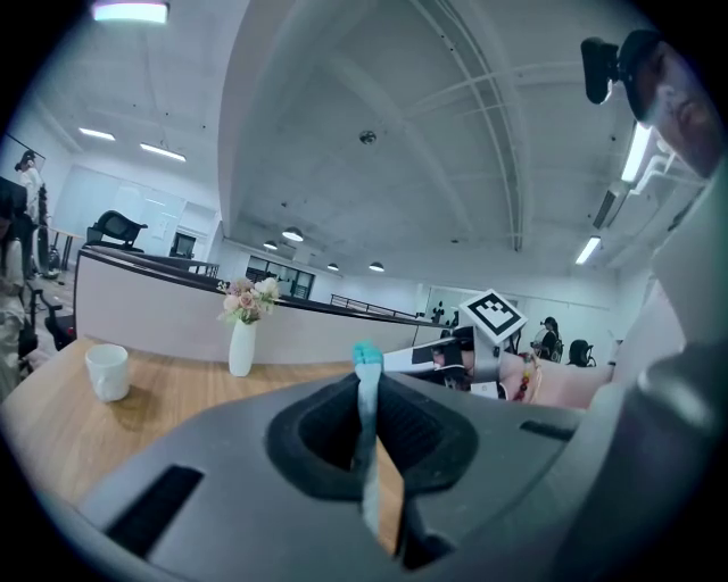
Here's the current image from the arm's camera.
Query: How far back from the lens is the spot at pixel (279, 211)?
Result: 4.34 metres
Query: how far away is the spot at pixel (463, 367) from the camera in this shot
Result: 0.16 metres
Query: Would the spot at pixel (284, 143) be farther from the viewpoint than the spot at pixel (299, 268)?
Result: no
Query: For my depth test, please say which of the spot at pixel (427, 185) and the spot at pixel (435, 298) is the farther object.
Result: the spot at pixel (435, 298)
Query: Work out how far the spot at pixel (228, 189) is from the camera's viewpoint.
Result: 1.90 metres
Query: What's the 3D distance the spot at pixel (427, 185) to the spot at pixel (284, 143)?
Result: 2.54 metres
